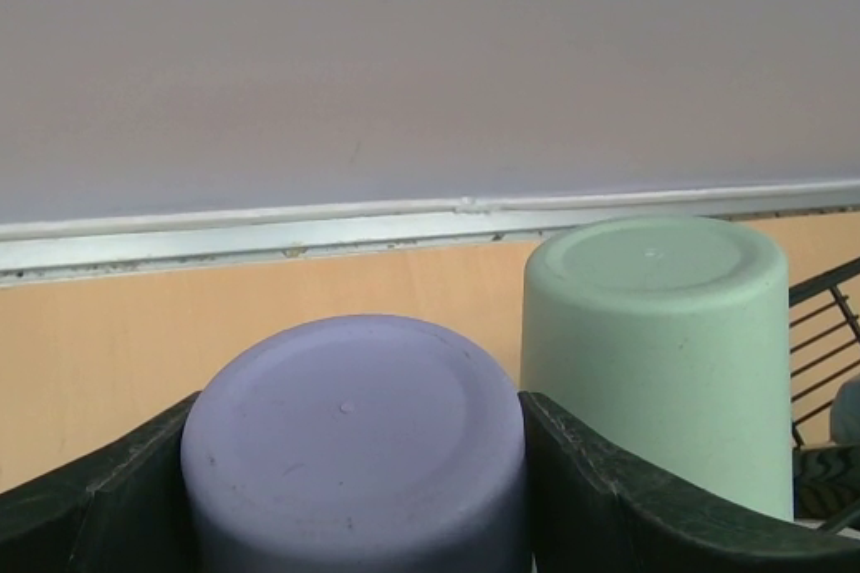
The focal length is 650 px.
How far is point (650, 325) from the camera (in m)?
0.139
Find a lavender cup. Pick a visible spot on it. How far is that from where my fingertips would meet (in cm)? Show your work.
Where the fingertips would meet: pixel (370, 402), depth: about 14.9 cm
Lavender cup: pixel (358, 489), depth: about 10.0 cm
Ahead = object depth - fingertip depth = 10.0 - 14.9 = -4.9 cm
Right of the fingertips: about 0.0 cm
Down from the fingertips: about 0.8 cm
Straight-line distance = sqrt(ahead^2 + right^2 + down^2) = sqrt((-4.9)^2 + 0.0^2 + 0.8^2) = 5.0 cm
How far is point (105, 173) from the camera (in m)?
0.380
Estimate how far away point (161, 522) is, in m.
0.105
